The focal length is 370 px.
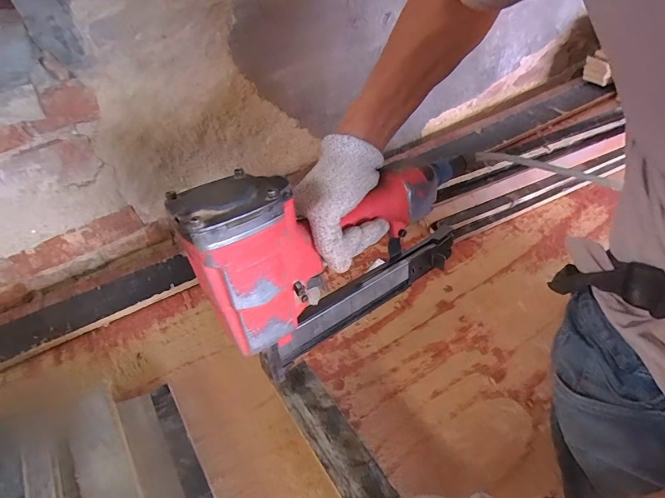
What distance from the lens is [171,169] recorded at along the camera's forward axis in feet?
1.952

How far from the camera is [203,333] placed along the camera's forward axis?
544 mm

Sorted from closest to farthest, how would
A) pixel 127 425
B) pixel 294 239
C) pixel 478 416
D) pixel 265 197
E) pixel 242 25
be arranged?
pixel 265 197
pixel 294 239
pixel 127 425
pixel 478 416
pixel 242 25

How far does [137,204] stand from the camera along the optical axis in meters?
0.616

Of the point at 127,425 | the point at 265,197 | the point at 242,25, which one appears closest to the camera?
the point at 265,197

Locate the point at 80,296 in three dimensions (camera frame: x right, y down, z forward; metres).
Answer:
(-0.393, 0.074, 0.579)

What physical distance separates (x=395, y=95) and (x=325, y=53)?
1.128 feet

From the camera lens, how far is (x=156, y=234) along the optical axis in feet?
2.200

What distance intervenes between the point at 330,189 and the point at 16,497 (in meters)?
0.383

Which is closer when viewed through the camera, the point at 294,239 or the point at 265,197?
the point at 265,197

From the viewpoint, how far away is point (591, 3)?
0.241 m

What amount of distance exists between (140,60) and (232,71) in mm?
125

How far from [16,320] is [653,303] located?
78.4 centimetres

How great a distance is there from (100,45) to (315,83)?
33.0 cm

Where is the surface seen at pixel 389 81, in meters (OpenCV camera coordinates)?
(0.054, -0.157, 0.350)

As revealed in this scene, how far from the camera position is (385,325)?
54.2 cm

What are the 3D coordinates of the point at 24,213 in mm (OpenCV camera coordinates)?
(-442, -50, 533)

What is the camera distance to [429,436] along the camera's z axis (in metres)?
0.445

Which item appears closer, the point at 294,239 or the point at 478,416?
the point at 294,239

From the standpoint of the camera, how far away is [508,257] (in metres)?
0.617

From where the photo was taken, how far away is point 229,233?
255 mm

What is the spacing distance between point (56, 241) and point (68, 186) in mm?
98

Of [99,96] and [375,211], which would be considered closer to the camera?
[375,211]
